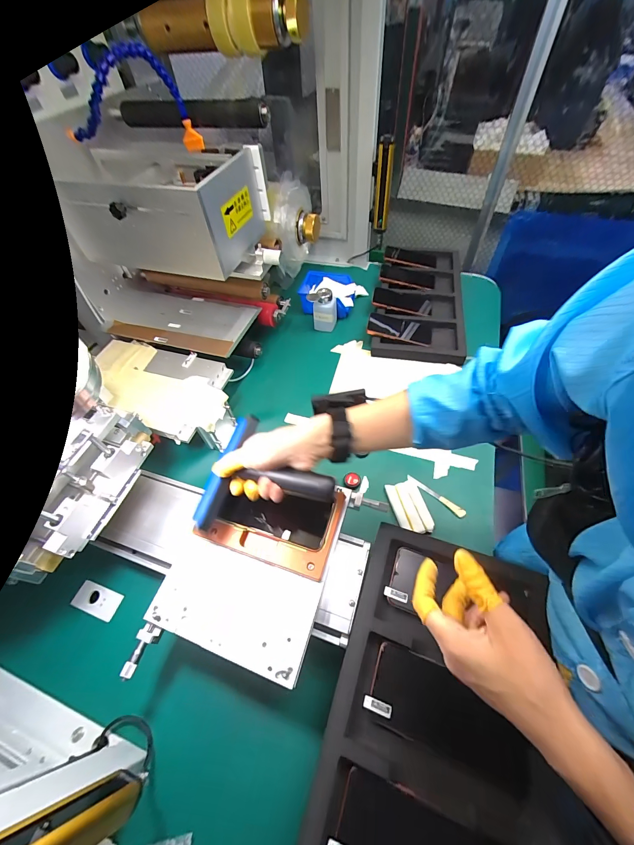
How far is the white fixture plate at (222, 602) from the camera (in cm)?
39.5
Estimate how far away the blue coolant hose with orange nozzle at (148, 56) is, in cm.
53.7
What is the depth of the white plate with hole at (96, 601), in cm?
51.0
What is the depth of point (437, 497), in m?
0.571
